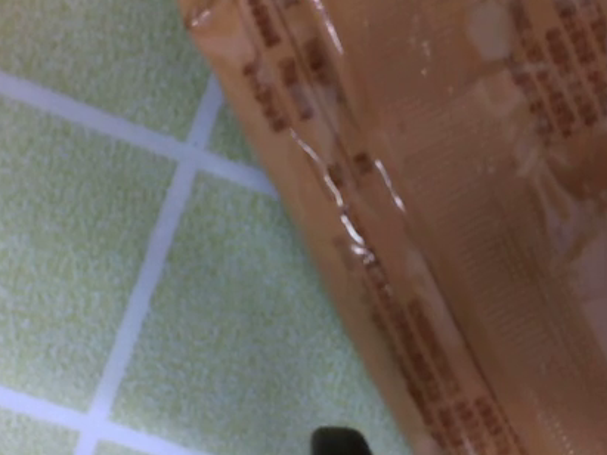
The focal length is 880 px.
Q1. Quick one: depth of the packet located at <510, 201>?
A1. The camera sees the packet located at <510, 201> at a depth of 11.8 centimeters.

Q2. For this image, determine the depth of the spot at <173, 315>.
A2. Looking through the camera, the spot at <173, 315> is about 12.2 centimeters away.

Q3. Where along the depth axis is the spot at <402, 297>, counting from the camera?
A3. The distance from the camera to the spot at <402, 297> is 12.0 centimeters.

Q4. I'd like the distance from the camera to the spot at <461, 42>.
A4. The z-distance from the camera to the spot at <461, 42> is 11.6 centimeters.

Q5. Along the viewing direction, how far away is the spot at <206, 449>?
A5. Measured from the camera, the spot at <206, 449> is 12.4 centimeters away.

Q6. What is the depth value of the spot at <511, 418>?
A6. In this image, the depth of the spot at <511, 418> is roughly 12.2 centimeters.

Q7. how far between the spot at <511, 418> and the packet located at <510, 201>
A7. The packet located at <510, 201> lies at a distance from the spot at <511, 418> of about 3.0 centimeters.

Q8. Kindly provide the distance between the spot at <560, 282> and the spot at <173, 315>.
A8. The distance from the spot at <560, 282> to the spot at <173, 315> is 5.2 centimeters.

